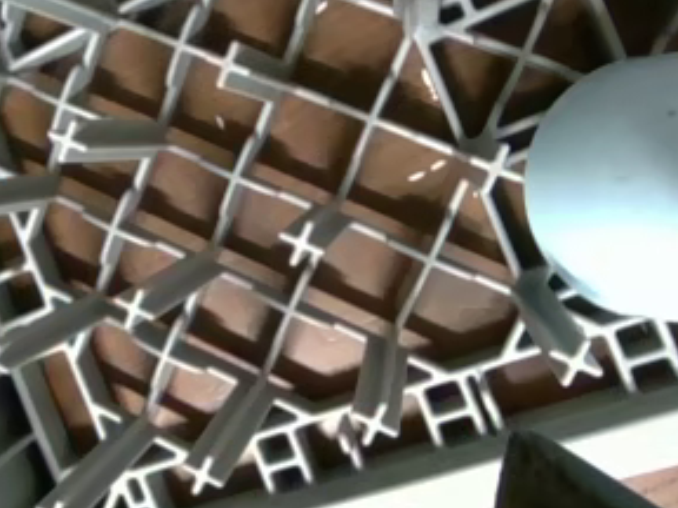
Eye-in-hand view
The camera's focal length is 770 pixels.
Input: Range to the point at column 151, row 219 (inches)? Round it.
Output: 12 inches.
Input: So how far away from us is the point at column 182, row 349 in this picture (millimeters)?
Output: It's about 298 millimeters away.
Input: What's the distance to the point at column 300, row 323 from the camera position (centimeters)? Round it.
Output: The depth is 30 centimeters.
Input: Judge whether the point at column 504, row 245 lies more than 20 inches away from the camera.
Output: Nope.
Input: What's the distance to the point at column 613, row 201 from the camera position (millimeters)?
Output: Around 192 millimeters.
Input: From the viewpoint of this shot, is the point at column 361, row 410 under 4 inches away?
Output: Nope.
